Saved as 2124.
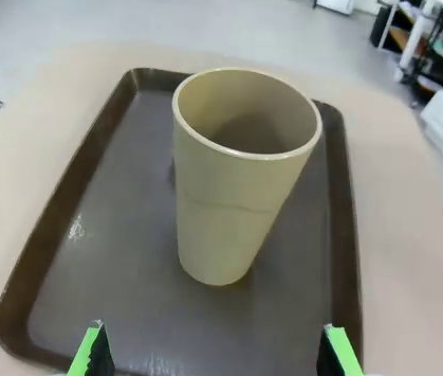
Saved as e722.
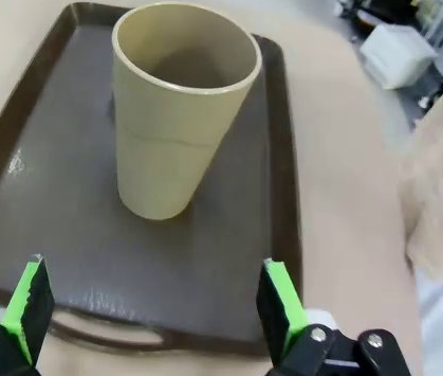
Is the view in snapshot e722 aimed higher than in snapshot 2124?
no
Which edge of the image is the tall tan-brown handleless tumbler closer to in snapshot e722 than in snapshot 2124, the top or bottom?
top
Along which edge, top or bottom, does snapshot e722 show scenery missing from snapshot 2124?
bottom
